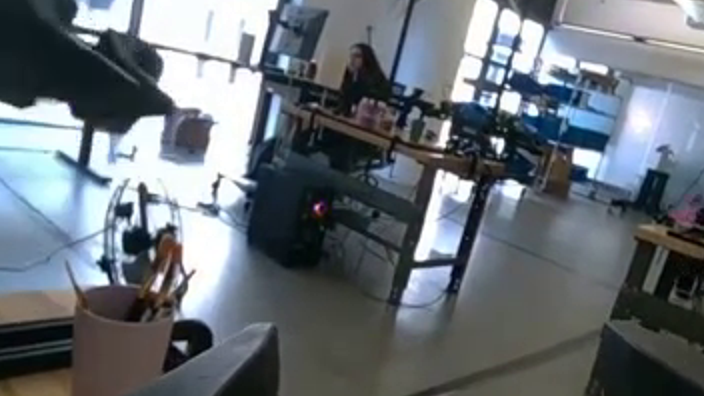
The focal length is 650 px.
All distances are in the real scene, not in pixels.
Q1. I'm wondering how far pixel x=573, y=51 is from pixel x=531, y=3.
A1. Straight line: 51 cm.

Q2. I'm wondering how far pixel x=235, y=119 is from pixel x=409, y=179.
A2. Straight line: 186 cm.

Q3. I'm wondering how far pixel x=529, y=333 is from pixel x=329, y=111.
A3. Straight line: 167 cm.

